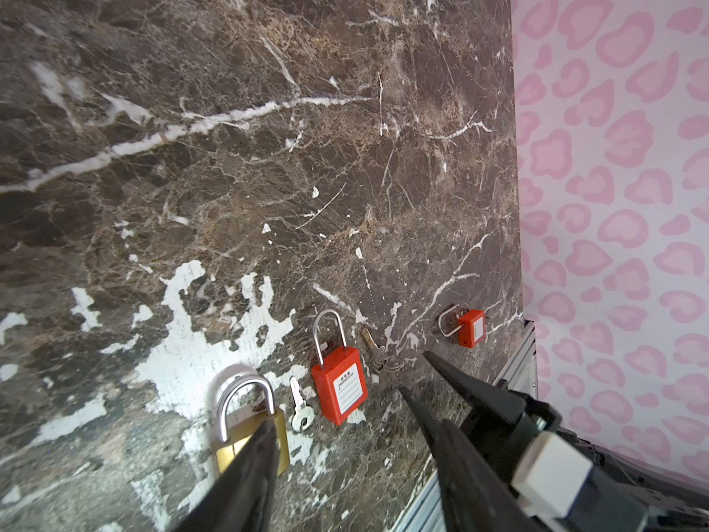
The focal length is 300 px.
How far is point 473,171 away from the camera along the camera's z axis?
1.473 feet

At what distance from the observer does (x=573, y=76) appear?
55.7 centimetres

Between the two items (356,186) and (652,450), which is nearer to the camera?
(356,186)

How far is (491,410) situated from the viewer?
0.233 meters

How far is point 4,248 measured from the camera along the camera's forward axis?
12.6 centimetres

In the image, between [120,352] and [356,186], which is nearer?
[120,352]

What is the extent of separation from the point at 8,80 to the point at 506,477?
0.340m

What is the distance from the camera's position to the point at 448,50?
383 mm

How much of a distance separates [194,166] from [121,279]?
71mm

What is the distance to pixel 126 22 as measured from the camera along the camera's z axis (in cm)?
15.3

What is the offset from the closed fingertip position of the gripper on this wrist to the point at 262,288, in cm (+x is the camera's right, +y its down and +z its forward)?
(-6.5, -3.6, 11.7)

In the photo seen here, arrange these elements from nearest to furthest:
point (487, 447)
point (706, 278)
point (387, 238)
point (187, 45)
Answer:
point (187, 45) < point (487, 447) < point (387, 238) < point (706, 278)

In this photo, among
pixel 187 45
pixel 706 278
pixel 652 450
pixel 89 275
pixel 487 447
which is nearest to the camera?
pixel 89 275

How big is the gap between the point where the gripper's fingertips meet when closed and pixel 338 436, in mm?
199

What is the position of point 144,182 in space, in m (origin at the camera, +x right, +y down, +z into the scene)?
(-0.113, -0.042, 0.160)

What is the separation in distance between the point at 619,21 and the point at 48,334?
806 millimetres

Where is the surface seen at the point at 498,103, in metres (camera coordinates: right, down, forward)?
(0.245, -0.259, 0.506)

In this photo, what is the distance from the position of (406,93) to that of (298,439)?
33.0 cm

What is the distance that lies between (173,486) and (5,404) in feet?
0.301

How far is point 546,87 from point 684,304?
454mm

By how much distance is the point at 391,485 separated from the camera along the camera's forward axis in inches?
12.92

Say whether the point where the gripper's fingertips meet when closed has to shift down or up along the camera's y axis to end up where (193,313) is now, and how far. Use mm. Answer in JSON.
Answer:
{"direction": "up", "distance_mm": 24}

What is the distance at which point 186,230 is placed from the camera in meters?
0.176

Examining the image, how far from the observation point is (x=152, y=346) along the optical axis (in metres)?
0.165

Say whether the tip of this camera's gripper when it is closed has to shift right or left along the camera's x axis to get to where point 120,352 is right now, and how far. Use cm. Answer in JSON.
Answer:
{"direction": "left", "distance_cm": 12.1}

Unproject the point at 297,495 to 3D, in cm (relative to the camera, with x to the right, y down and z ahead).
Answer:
(-4.6, 17.3, 23.9)

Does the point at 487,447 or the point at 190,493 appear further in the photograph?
the point at 487,447
